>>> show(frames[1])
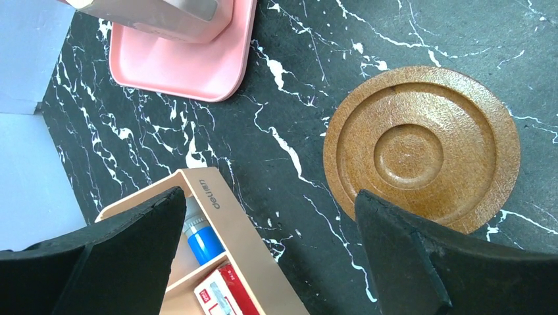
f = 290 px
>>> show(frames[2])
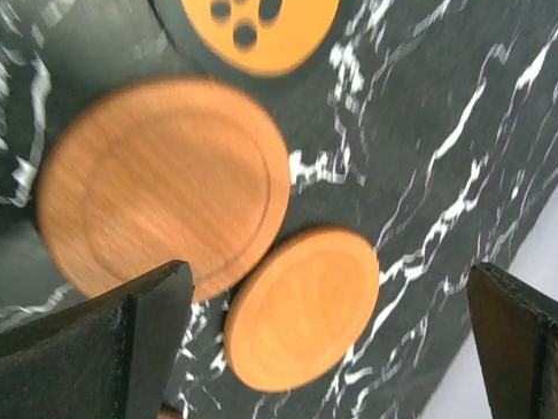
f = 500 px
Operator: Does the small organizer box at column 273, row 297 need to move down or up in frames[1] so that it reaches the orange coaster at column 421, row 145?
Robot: Up
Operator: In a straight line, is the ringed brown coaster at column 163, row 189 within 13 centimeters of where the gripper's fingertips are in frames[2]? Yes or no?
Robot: Yes
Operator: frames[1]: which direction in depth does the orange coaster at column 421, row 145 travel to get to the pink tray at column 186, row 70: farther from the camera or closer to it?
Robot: Farther
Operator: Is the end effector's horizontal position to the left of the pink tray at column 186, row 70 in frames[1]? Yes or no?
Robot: No
